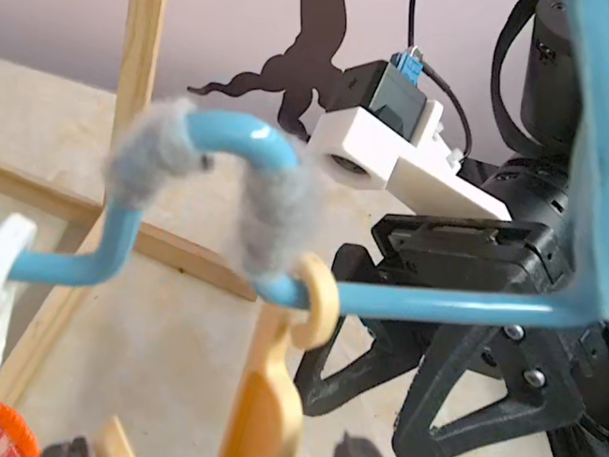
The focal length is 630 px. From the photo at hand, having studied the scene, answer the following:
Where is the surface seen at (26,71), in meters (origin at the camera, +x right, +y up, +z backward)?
(-0.332, 0.175, -0.695)

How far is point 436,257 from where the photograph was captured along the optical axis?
0.306 metres

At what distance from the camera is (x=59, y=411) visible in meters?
0.430

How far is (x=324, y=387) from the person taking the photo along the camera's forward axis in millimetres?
330

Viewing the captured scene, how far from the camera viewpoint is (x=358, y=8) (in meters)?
0.714

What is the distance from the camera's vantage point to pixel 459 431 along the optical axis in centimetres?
27.5

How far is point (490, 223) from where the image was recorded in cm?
30.8

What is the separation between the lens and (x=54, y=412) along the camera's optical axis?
429mm

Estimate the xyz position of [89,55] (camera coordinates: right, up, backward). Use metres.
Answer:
(-0.279, 0.210, -0.764)

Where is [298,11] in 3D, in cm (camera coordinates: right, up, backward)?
(-0.8, 23.9, -71.7)

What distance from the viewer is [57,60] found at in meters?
0.768

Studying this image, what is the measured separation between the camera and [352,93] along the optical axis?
0.924 feet
